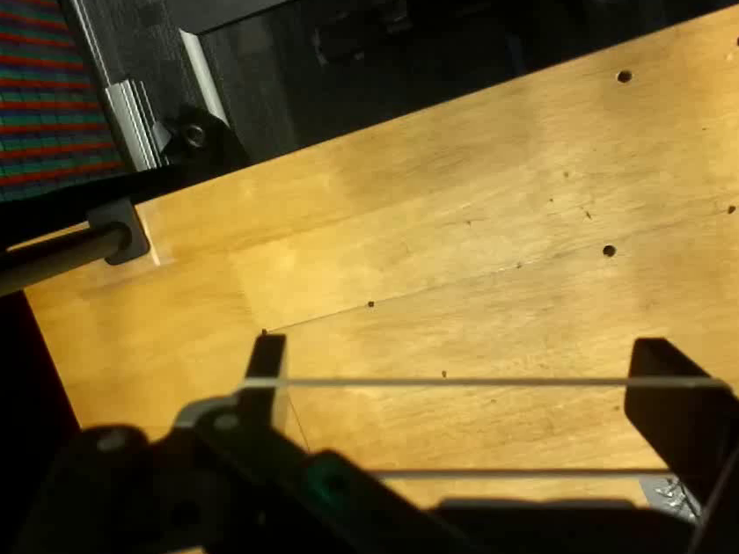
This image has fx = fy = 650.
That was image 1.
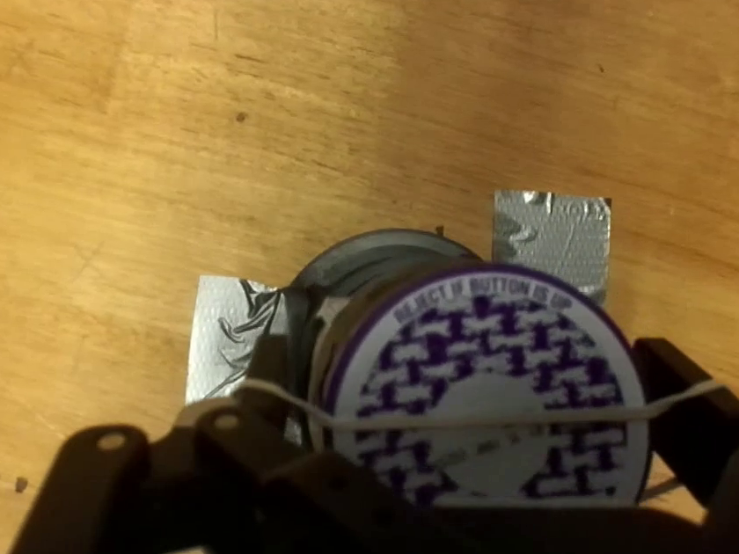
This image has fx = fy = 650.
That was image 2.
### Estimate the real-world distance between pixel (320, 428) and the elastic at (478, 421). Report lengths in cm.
3.2

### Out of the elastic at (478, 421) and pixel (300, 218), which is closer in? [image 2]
elastic at (478, 421)

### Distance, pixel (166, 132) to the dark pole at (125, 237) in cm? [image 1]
79.0

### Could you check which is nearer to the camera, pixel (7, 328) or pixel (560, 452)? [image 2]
pixel (560, 452)

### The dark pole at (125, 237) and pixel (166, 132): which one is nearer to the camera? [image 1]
dark pole at (125, 237)

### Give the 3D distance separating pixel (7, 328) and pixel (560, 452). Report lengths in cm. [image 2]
21.4

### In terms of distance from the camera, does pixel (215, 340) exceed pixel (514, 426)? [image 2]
Yes.

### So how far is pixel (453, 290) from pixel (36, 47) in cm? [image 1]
88.4

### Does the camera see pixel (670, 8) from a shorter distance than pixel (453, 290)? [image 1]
No.

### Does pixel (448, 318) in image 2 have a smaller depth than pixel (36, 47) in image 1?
Yes.

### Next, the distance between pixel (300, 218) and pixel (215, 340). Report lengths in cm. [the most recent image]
5.9

